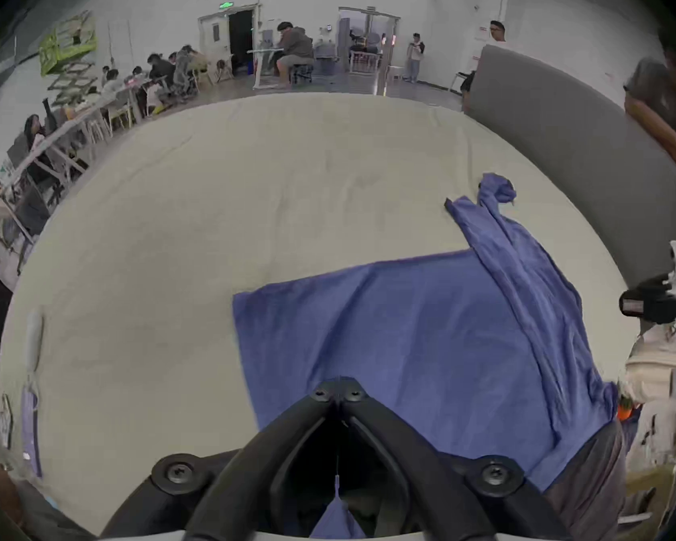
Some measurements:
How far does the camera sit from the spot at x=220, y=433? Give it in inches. Close to 6.5 inches.
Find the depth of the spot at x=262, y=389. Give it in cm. 19.7 centimeters or so.
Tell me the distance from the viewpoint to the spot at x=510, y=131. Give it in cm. 78.5 centimeters or so.
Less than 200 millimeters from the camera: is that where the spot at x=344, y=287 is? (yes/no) no
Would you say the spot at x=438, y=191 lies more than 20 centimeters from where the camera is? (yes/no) yes
